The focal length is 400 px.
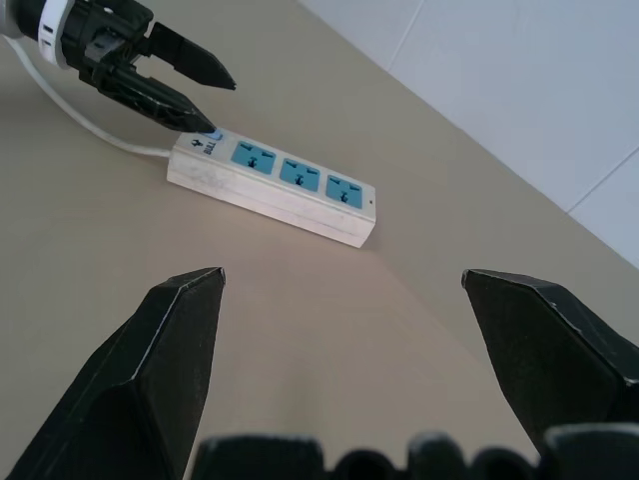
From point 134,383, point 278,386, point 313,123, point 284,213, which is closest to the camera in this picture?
point 134,383

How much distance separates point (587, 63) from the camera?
547 millimetres

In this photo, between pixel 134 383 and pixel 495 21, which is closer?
pixel 134 383

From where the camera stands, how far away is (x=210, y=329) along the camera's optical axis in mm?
93

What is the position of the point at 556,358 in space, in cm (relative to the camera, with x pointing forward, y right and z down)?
(6.8, 4.2, 2.1)

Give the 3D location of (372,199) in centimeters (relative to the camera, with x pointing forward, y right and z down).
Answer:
(35.3, 5.2, -3.6)

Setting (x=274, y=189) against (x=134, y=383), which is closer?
(x=134, y=383)

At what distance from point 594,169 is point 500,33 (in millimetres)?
253

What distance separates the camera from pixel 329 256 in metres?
0.342

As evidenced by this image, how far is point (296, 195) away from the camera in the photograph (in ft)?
1.056

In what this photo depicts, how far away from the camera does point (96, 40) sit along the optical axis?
0.247 metres

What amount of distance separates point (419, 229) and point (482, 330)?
0.328 meters

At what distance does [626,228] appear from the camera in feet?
1.907

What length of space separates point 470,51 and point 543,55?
4.43 inches

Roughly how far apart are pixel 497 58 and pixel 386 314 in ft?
1.700

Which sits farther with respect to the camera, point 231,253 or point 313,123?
point 313,123

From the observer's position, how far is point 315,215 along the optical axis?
0.334 metres

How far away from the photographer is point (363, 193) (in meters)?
0.354

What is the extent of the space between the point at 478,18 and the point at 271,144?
0.457 meters

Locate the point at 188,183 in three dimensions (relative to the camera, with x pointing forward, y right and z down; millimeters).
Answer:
(316, -101, -45)

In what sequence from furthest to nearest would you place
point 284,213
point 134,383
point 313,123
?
point 313,123 > point 284,213 > point 134,383

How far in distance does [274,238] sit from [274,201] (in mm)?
31

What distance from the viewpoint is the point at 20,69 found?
1.096 ft
